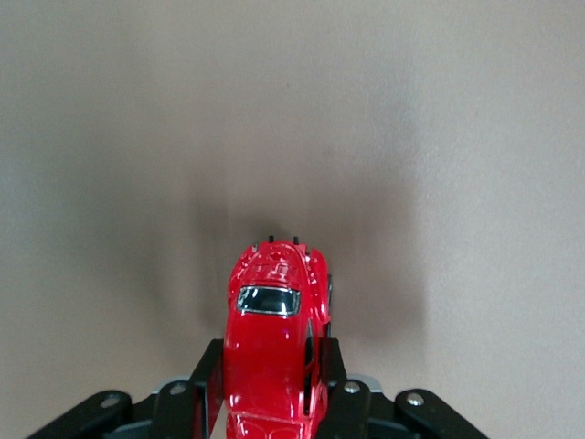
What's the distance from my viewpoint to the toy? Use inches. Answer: About 5.1 inches.
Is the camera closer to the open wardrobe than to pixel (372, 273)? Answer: Not visible.
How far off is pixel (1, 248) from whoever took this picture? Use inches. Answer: About 7.7 inches.
